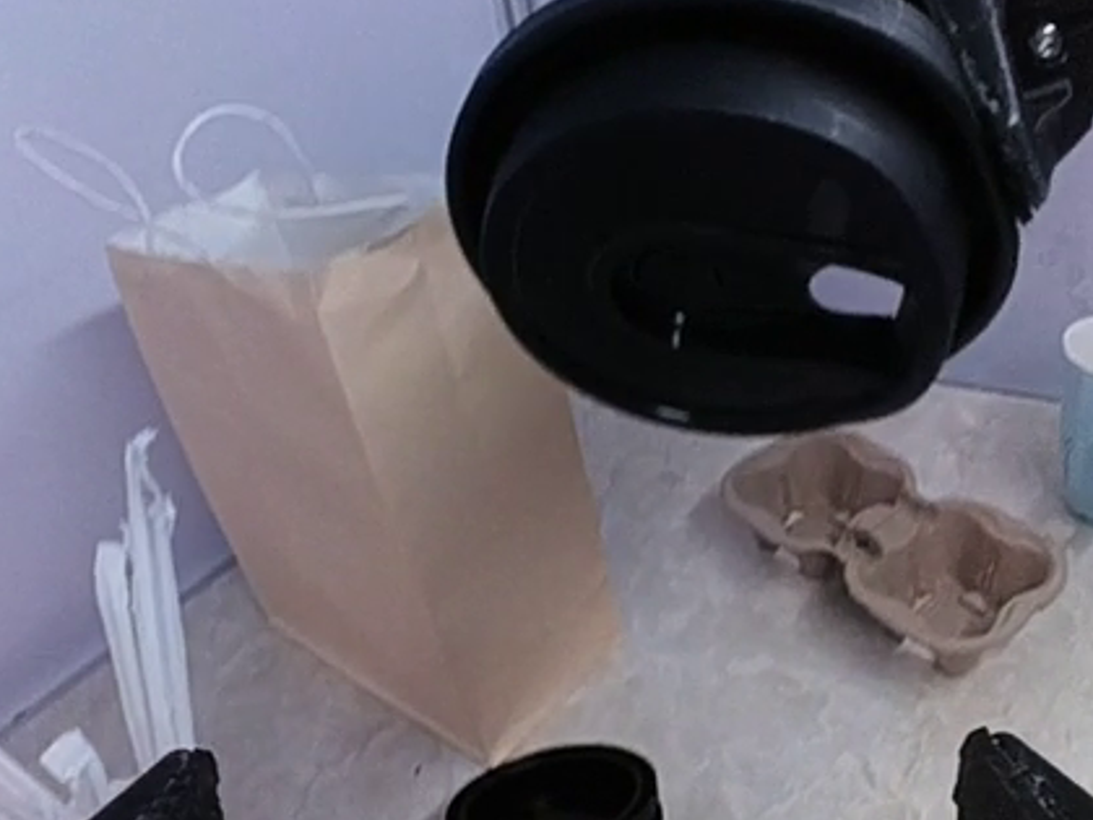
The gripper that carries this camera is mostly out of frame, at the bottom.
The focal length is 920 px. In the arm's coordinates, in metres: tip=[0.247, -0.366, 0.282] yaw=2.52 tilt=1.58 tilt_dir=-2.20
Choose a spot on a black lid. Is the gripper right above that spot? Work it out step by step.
Black lid: at (732, 204)
Where the gripper would land: below the picture
Offset right in the picture ≈ 0.029 m
Offset up in the picture ≈ 0.048 m
Picture right, in the arm's axes = (cos(yaw), sin(yaw)) = (cos(2.52), sin(2.52)) = (-0.813, 0.582)
Picture up, in the arm's axes = (-sin(yaw), cos(yaw)) = (-0.582, -0.813)
Move = offset right × picture right + offset up × picture up = 0.029 × (-0.813, 0.582) + 0.048 × (-0.582, -0.813) = (-0.052, -0.022) m
Target = tip + move = (0.247, -0.366) + (-0.052, -0.022) = (0.195, -0.388) m
Length of the move = √((-0.052)² + (-0.022)²) = 0.056 m
Lined up (within 0.02 m)? 0.056 ≥ 0.02, so no
